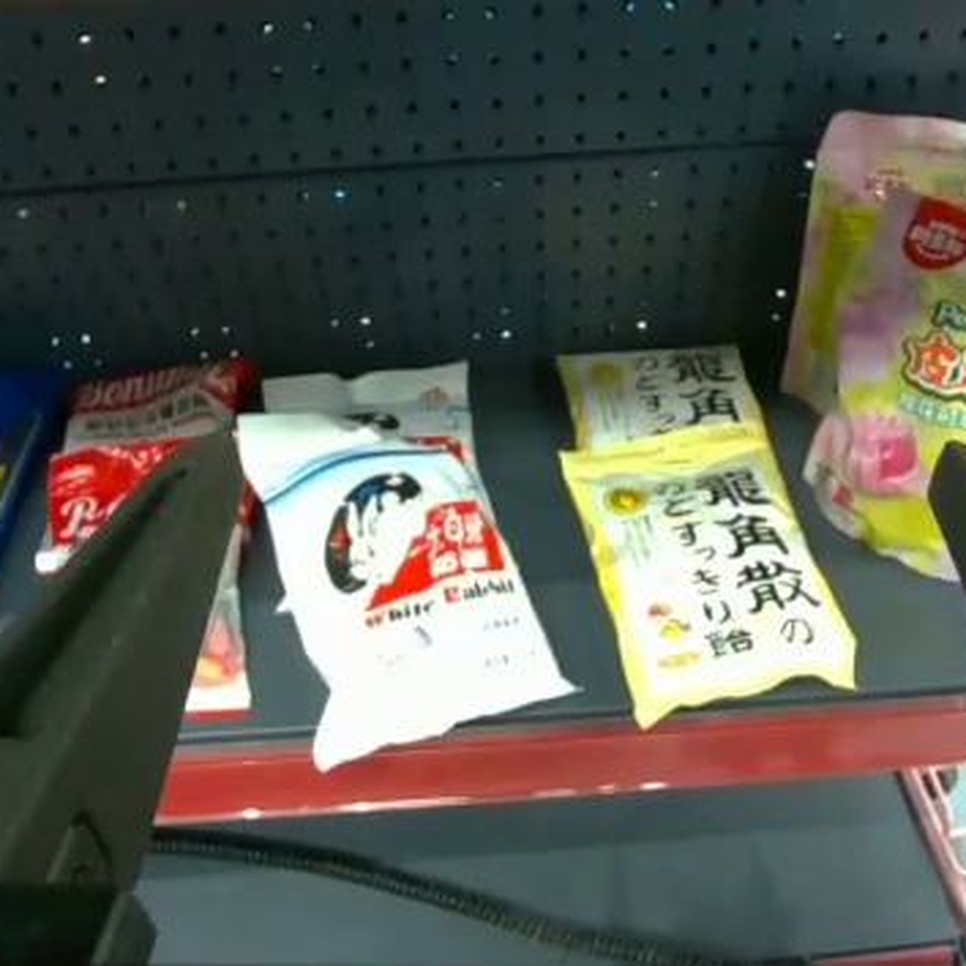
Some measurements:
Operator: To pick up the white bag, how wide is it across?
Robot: About 115 millimetres.
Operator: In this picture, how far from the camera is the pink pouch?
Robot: I'd say 442 millimetres.
